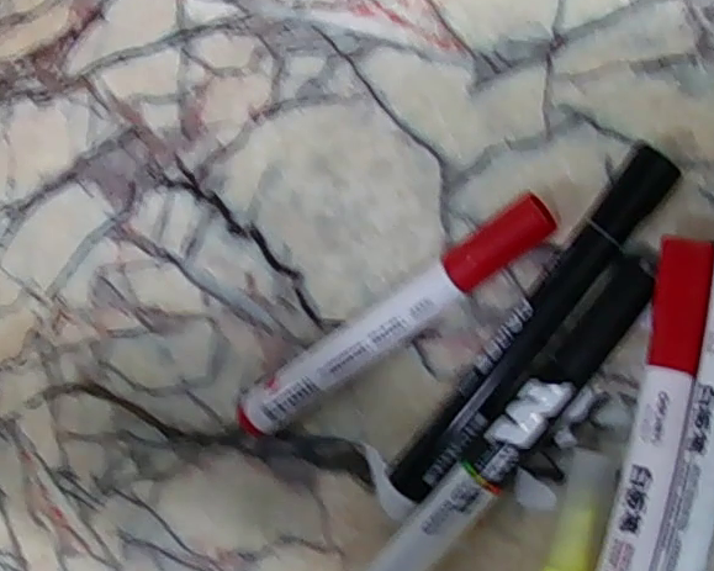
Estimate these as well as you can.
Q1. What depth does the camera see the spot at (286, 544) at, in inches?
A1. 12.1 inches.

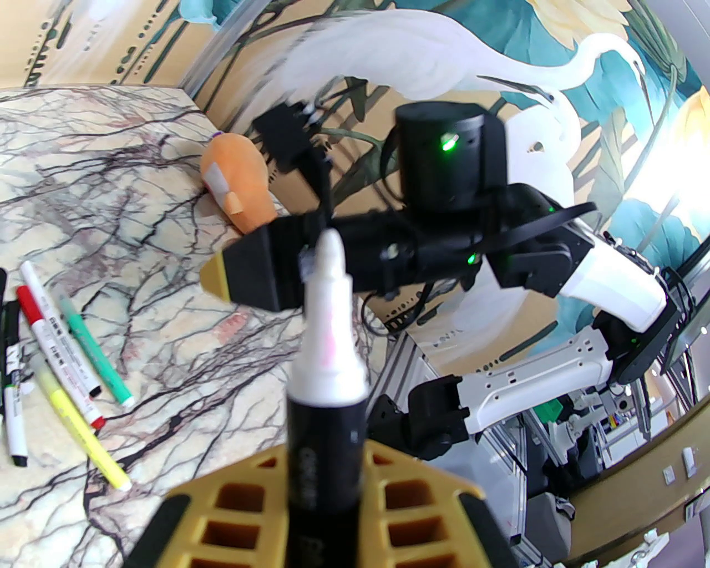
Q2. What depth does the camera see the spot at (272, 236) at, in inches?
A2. 9.3 inches.

